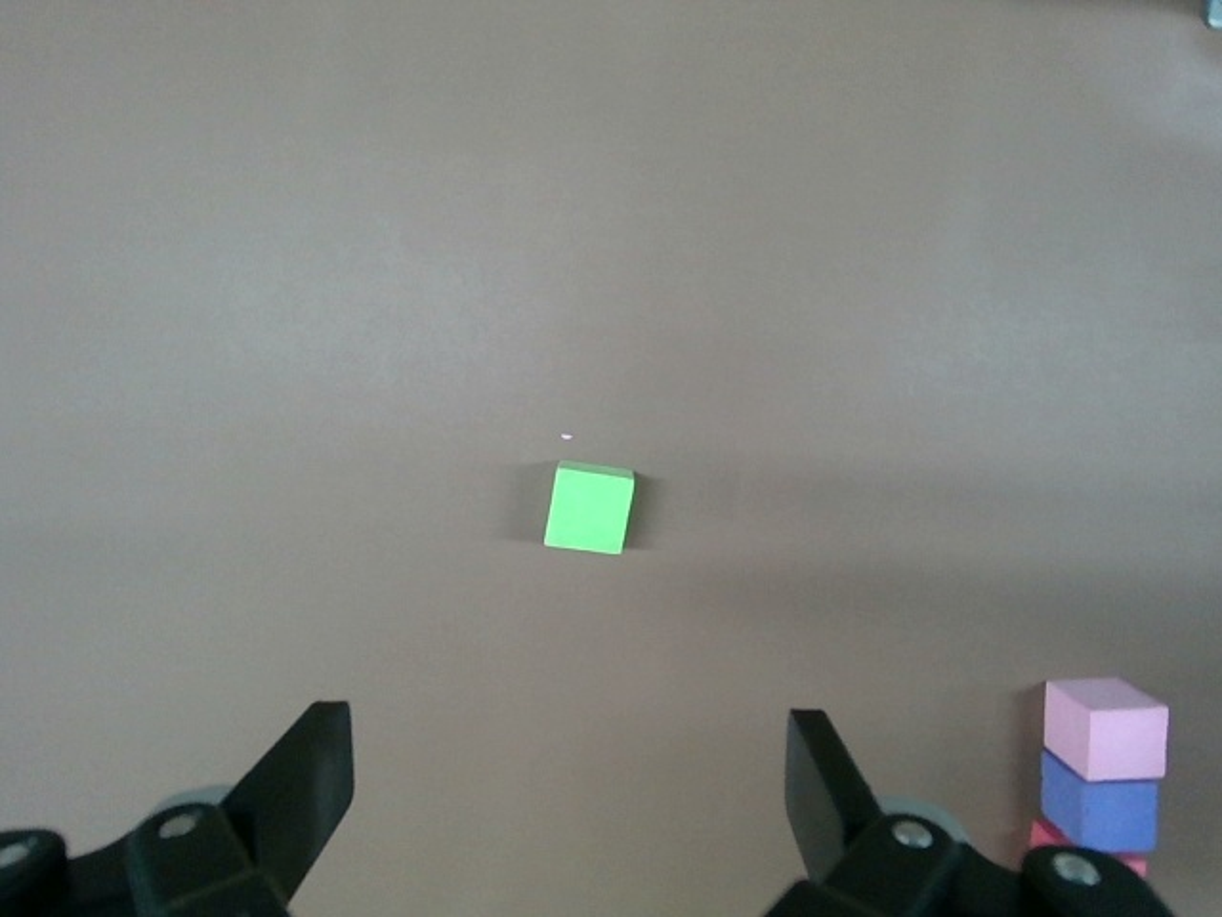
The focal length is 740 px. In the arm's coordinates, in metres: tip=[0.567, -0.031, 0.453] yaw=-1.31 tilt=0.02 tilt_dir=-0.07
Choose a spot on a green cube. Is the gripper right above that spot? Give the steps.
Green cube: at (592, 495)
Going straight down, the gripper lands at: (601, 512)
Offset right in the picture ≈ -0.006 m
Offset up in the picture ≈ 0.013 m
Picture right, in the arm's axes = (cos(yaw), sin(yaw)) = (cos(-1.31), sin(-1.31)) = (0.258, -0.966)
Picture up, in the arm's axes = (-sin(yaw), cos(yaw)) = (0.966, 0.258)
Move = offset right × picture right + offset up × picture up = -0.006 × (0.258, -0.966) + 0.013 × (0.966, 0.258) = (0.011, 0.009) m
Target = tip + move = (0.567, -0.031) + (0.011, 0.009) = (0.578, -0.022) m
Distance to move = √(0.011² + 0.009²) = 0.014 m
Lined up (within 0.02 m)? 0.014 < 0.02, so yes
